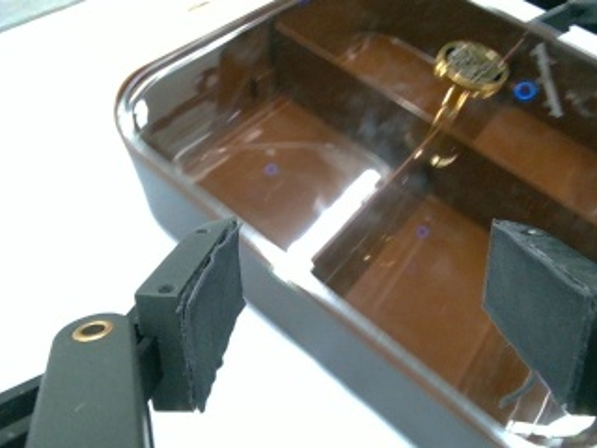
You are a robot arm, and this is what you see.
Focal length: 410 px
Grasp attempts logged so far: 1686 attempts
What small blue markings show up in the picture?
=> Small blue rings
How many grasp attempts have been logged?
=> 1686 grasp attempts have been logged so far.
Next, the distance between pixel (422, 400) and the divider at (461, 161). A rough figure will do. Tell me briefly.
=> About 14 cm.
Depth comparison between pixel (422, 400) and pixel (228, 196): which is farther? Tell me briefly.
=> Pixel (228, 196), by depth.
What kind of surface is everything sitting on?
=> A plain, bright white surface
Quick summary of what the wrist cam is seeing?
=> A gripper's two dark padded fingers are over a grey-rimmed box with brown compartments and a round gold-coloured piece on it, on a white surface.
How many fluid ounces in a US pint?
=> 16 US fluid ounces
